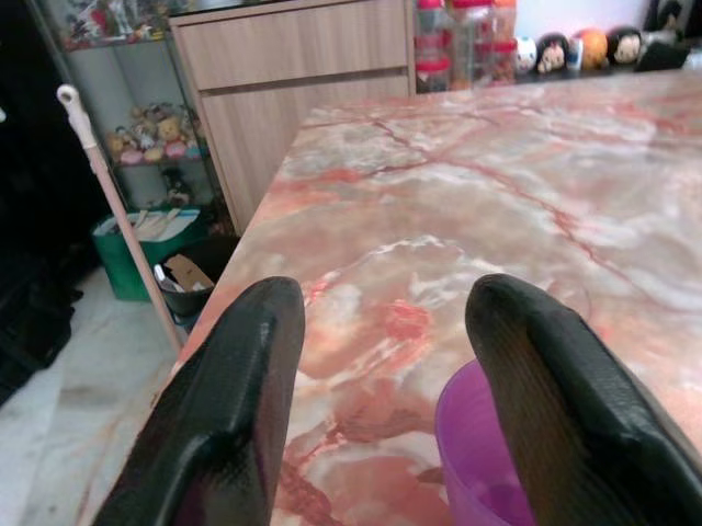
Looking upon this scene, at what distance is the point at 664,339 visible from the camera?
28.3 centimetres

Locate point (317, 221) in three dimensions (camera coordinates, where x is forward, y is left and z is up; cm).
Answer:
(46.2, 3.7, 4.3)

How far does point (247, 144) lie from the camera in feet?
3.957

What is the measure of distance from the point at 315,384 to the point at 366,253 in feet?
0.494

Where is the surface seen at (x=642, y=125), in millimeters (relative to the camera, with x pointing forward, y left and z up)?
(595, -388, 186)

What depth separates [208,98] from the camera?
3.758 feet

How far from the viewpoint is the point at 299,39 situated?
1.052 metres

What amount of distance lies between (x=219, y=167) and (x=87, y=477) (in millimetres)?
840

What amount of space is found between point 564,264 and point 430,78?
3.544 ft

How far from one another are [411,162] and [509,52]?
39.62 inches

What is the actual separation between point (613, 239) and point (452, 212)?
14.5 cm

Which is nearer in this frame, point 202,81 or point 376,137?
point 376,137

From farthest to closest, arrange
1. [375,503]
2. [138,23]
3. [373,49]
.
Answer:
[138,23] → [373,49] → [375,503]

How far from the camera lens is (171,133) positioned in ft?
5.035

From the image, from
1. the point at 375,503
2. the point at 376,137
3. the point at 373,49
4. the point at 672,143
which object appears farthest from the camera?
the point at 373,49

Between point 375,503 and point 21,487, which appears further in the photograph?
point 21,487

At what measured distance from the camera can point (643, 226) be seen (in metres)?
0.392

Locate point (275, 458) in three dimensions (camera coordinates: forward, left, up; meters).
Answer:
(0.079, 0.014, -0.034)

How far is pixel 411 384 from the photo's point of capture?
0.903ft

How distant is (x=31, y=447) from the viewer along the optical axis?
114.4cm

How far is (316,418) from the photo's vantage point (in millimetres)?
261

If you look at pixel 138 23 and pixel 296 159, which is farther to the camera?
pixel 138 23

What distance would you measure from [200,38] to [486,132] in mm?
783
